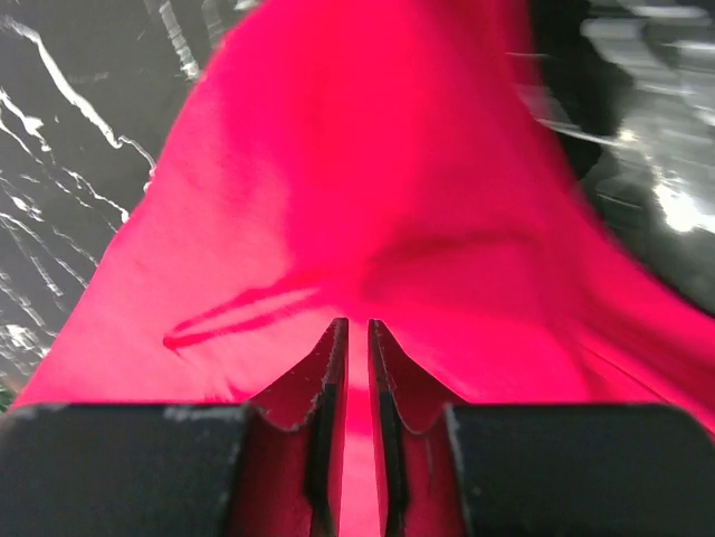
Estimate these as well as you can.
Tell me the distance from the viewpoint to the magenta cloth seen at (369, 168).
137 mm

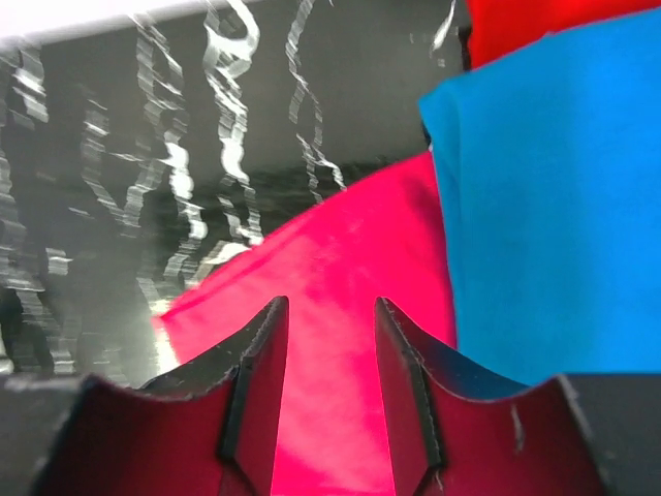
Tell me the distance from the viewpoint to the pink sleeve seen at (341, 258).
200 mm

